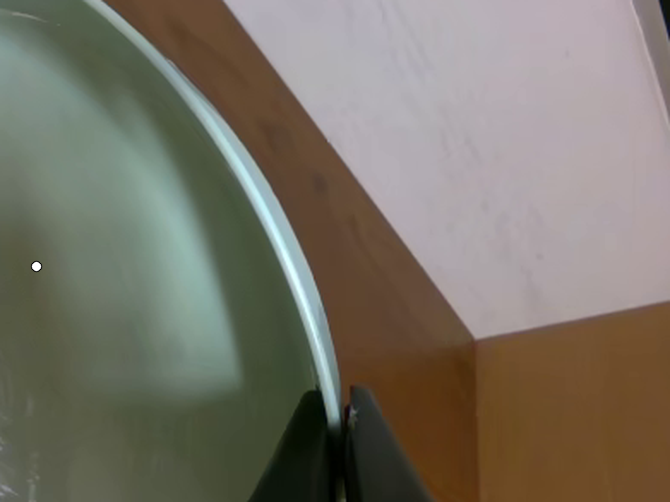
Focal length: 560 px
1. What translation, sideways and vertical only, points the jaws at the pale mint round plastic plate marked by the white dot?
0.068 m to the left / 0.008 m up.
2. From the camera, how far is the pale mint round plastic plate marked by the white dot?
About 0.131 m.
